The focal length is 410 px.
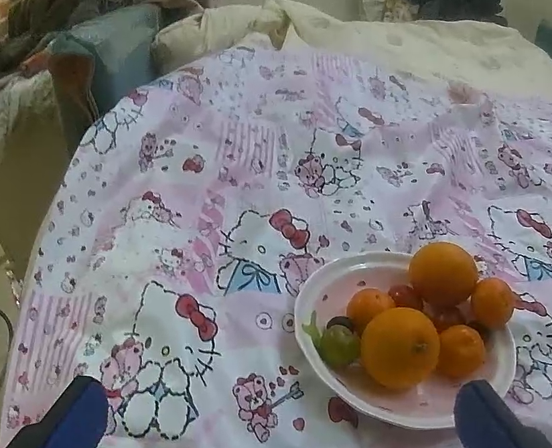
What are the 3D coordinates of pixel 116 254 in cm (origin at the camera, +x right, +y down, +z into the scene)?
(-15.6, 2.8, 38.3)

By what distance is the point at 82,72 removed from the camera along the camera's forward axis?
1.448 ft

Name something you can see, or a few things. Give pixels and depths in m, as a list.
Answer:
- white plate (419, 413): 0.273 m
- cream duvet (412, 28): 1.263 m
- green fruit (339, 346): 0.300 m
- pink Hello Kitty cloth (278, 209): 0.474 m

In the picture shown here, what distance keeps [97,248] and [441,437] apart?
366 mm

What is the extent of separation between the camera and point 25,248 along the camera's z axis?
0.856 m

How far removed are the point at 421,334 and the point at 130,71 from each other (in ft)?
1.722

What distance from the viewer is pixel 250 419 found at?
0.263 metres

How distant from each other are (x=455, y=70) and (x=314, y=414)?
1077 mm

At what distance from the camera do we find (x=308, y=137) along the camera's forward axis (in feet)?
1.930

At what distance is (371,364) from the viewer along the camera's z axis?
0.284 metres

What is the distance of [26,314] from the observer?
13.06 inches

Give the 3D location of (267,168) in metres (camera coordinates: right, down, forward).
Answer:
(-0.011, -0.075, 0.554)

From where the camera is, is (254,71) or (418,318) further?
(254,71)

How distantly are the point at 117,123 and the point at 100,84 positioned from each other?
5.9 cm

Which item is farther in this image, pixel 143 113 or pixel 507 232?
pixel 143 113

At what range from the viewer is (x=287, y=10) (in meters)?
1.021

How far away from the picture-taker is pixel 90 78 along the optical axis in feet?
1.475

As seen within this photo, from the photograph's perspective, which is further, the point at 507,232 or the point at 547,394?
the point at 507,232
